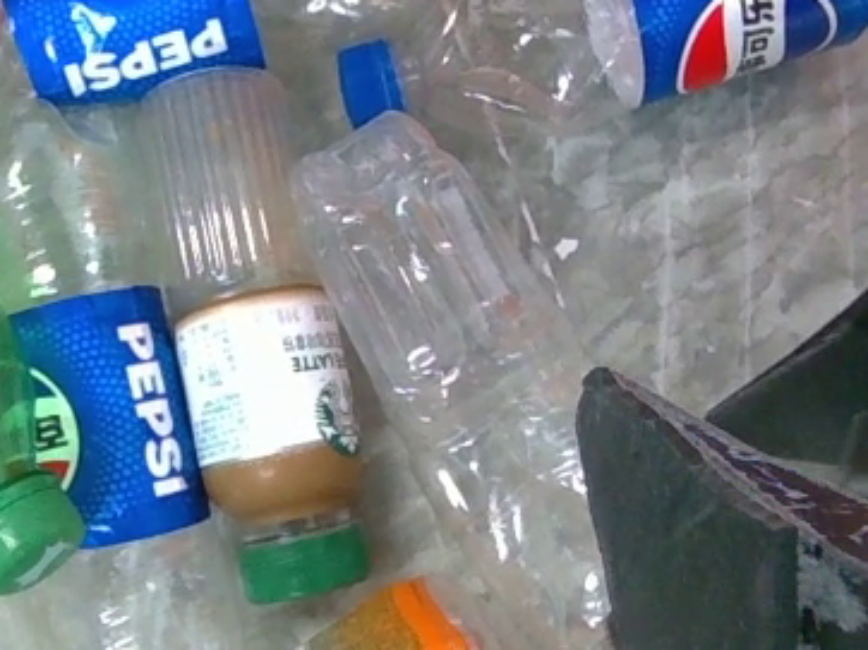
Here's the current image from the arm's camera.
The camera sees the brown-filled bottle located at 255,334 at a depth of 31.8 cm.
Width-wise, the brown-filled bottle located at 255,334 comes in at 5.0 cm.
